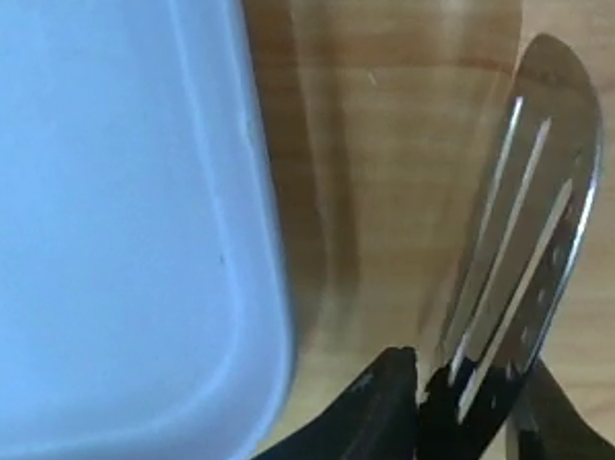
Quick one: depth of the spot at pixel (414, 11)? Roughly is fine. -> 13 cm
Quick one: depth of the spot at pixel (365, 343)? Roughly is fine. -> 16 cm
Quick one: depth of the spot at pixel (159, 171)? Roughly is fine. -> 14 cm
